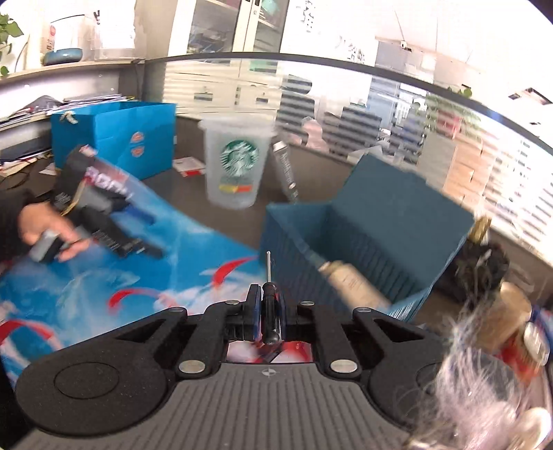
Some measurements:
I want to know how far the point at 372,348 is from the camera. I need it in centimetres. 6.6
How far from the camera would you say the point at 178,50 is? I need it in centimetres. 78.8
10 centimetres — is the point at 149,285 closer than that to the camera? no
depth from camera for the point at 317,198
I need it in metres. 0.593
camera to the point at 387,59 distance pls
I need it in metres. 3.444
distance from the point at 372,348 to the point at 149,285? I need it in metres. 0.311
